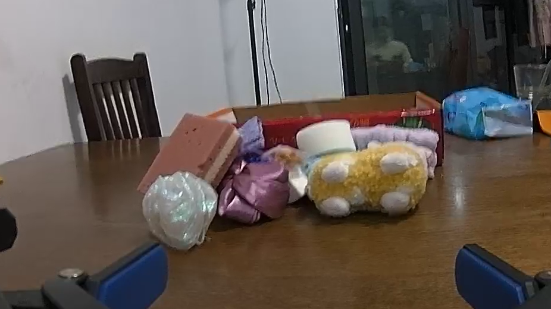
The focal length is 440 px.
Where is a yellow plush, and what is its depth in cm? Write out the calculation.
Location: (382, 176)
Edges: (308, 181), (427, 176)
Span in pixels = √((427 − 308)² + (181 − 176)²) = 119 px
Real span ≈ 10.0 cm
Distance from the camera = focal length × real span ÷ span in pixels = 440 × 10.0 ÷ 119 = 37.0 cm
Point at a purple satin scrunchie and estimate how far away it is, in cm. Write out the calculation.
Location: (253, 190)
Edges: (251, 222), (256, 161)
Span in pixels = √((256 − 251)² + (222 − 161)²) = 61 px
Real span ≈ 5.5 cm
Distance from the camera = focal length × real span ÷ span in pixels = 440 × 5.5 ÷ 61 = 39.7 cm
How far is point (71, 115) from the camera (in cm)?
106.9
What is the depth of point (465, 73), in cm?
166.9
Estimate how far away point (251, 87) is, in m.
2.181
